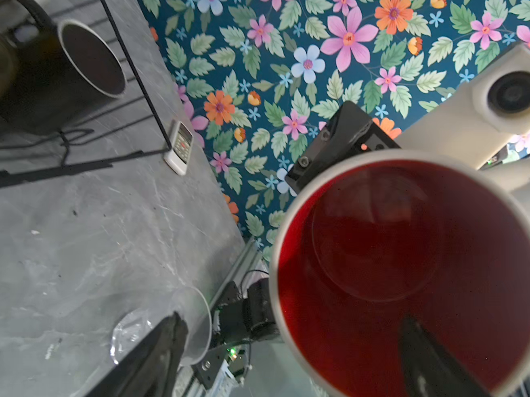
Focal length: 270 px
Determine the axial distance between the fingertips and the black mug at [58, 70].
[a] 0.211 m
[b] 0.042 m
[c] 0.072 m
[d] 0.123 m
a
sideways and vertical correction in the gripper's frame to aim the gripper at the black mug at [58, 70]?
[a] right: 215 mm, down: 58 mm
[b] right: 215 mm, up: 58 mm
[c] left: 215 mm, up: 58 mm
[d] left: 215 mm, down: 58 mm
c
